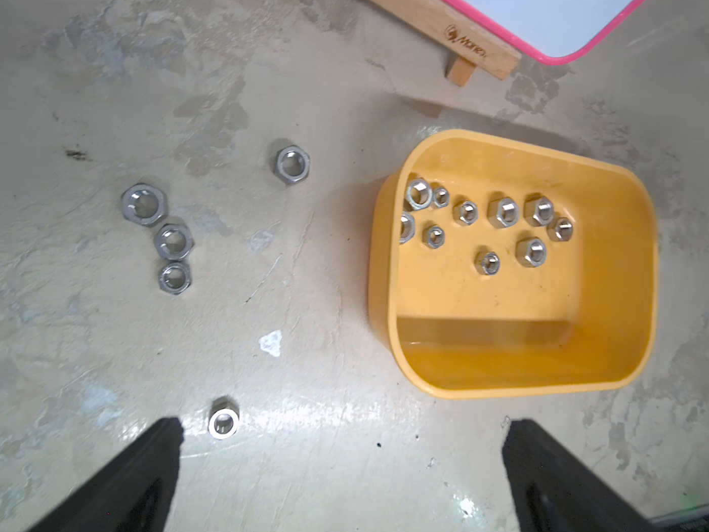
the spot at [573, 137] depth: 34.0 cm
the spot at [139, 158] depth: 21.3 cm
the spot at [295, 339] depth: 25.1 cm
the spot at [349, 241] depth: 26.3 cm
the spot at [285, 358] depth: 24.9 cm
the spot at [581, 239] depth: 33.3 cm
